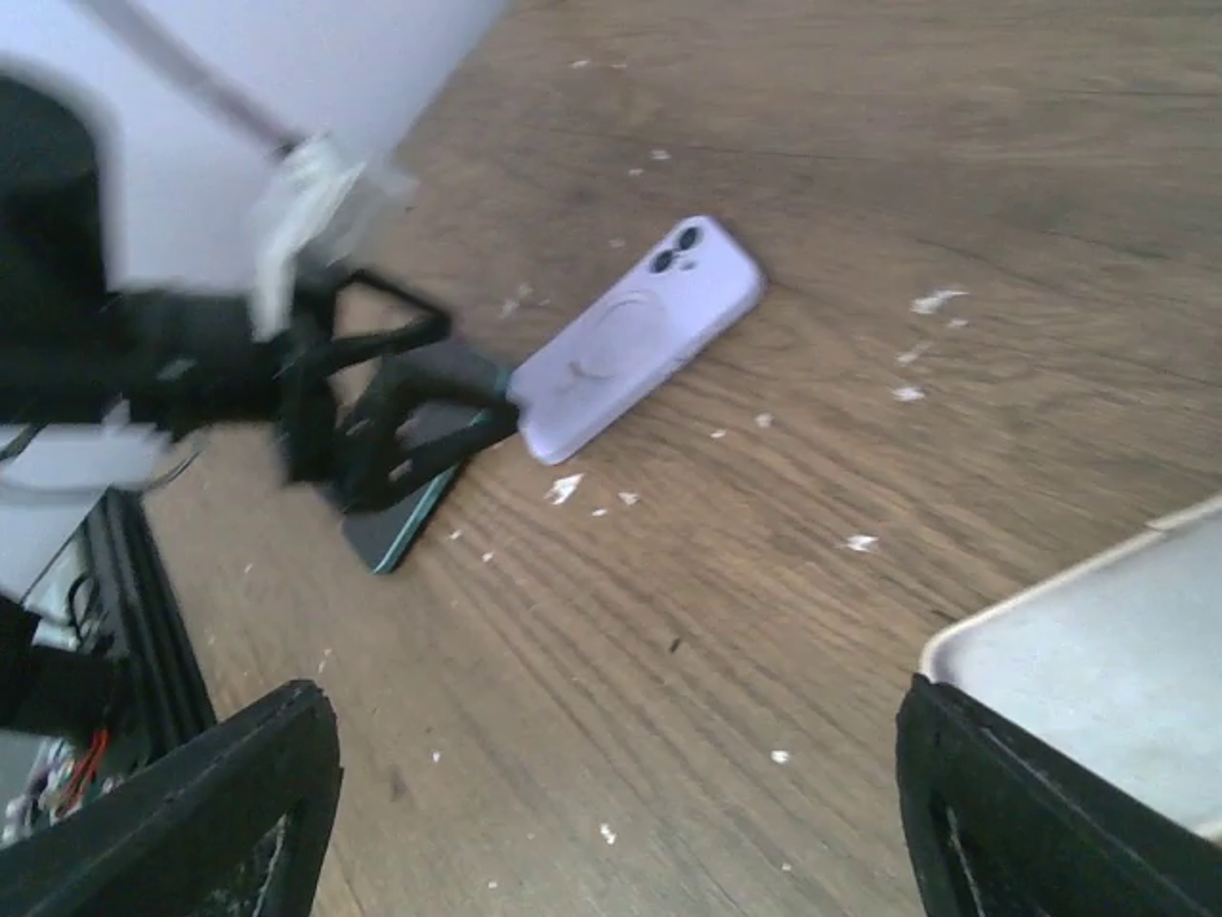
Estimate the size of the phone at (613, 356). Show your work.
Real span ≈ 15.3 cm
Edges: (523, 438), (737, 245)
Span in the image = sqrt((737 - 523)^2 + (438 - 245)^2) = 288 px
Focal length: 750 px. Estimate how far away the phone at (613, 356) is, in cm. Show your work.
Distance = focal length * real span / span in the image = 750 * 15.3 / 288 = 39.8 cm
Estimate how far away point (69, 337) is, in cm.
24.9
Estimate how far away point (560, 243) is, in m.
0.50
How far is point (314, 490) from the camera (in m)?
0.54
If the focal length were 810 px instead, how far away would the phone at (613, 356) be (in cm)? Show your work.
Distance = focal length * real span / span in the image = 810 * 15.3 / 288 = 43.0 cm
